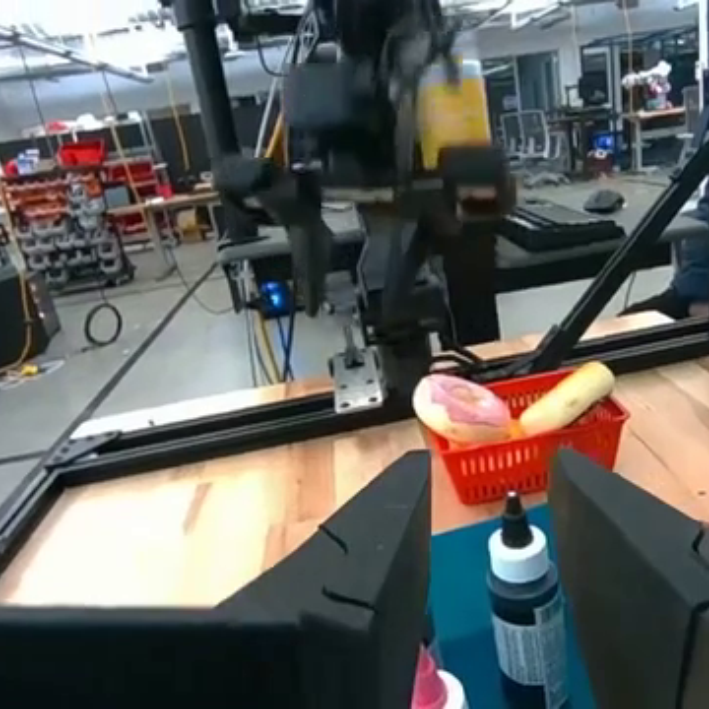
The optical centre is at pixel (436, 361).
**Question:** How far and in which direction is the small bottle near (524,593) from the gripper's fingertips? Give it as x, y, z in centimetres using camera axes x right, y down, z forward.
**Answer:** (3.0, 8.8, 18.3)

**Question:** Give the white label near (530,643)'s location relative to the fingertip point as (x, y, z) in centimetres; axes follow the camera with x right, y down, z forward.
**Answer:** (3.4, 11.4, 19.0)

